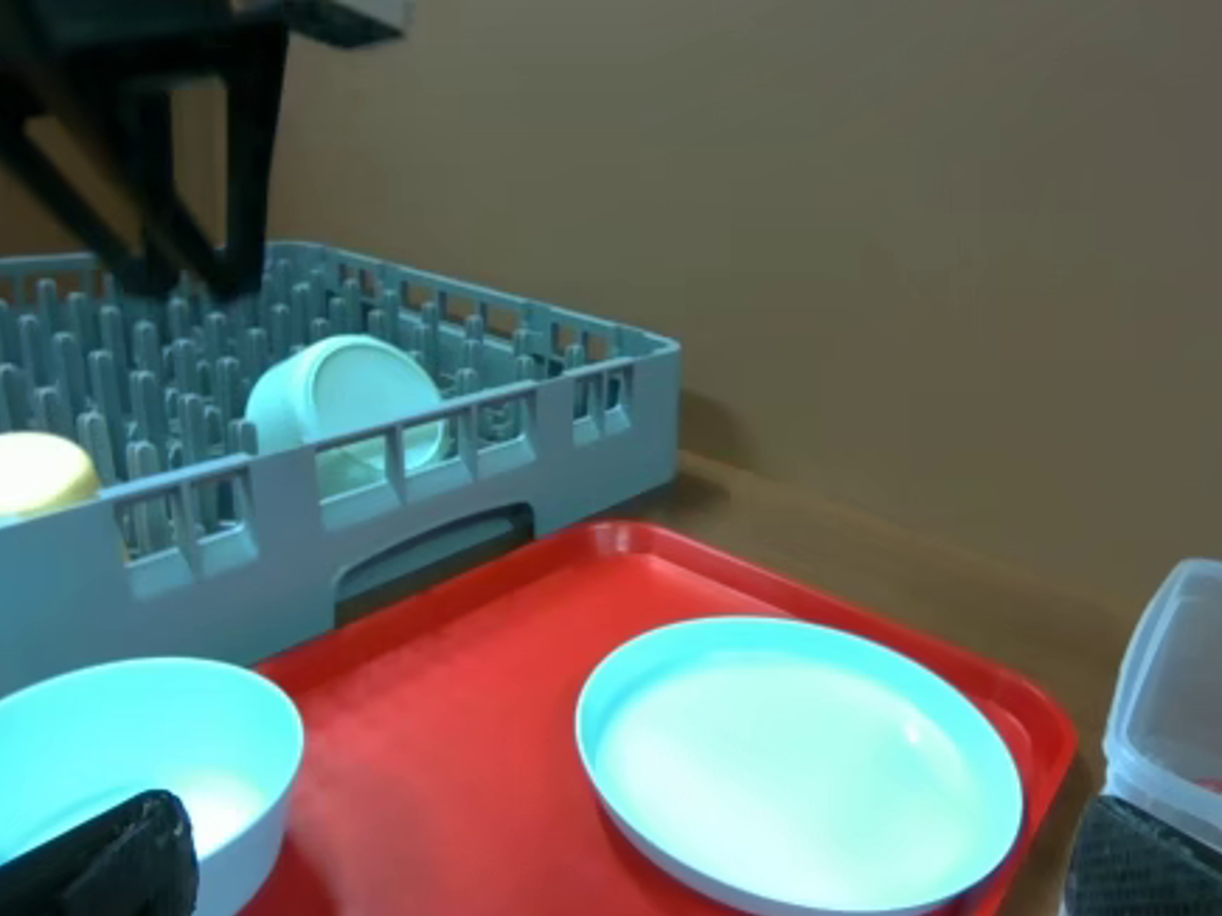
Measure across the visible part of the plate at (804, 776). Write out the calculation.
Real span ≈ 17.9 cm
Edge pixels: (577, 717), (1018, 828)
Span in the image = √((1018 - 577)² + (828 - 717)²) = 455 px
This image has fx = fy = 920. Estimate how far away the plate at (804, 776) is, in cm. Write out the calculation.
Depth = focal length · real span / span in the image = 920 · 17.9 / 455 = 36.2 cm
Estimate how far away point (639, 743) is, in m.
0.396
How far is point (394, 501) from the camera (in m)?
0.478
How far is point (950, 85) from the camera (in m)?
0.556
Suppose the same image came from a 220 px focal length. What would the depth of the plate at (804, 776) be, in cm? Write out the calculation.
Depth = focal length · real span / span in the image = 220 · 17.9 / 455 = 8.7 cm
